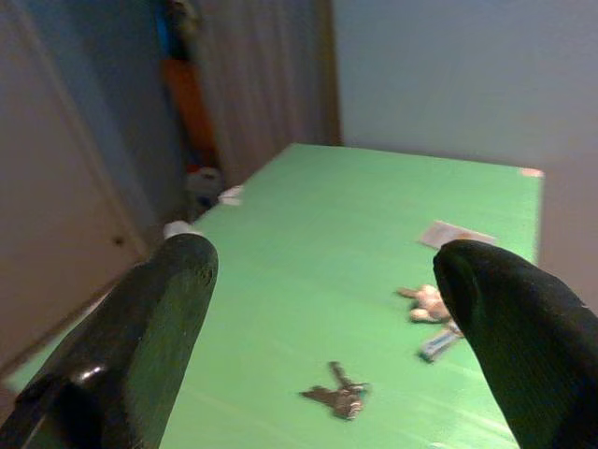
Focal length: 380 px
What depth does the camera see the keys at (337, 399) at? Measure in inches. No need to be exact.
roughly 13 inches
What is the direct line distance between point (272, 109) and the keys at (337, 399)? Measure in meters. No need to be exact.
roughly 0.78 meters
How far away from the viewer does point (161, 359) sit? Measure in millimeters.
roughly 68 millimeters
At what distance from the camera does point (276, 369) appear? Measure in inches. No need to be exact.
roughly 14 inches
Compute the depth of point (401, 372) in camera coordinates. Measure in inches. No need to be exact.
roughly 13 inches
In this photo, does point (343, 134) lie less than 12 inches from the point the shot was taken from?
no
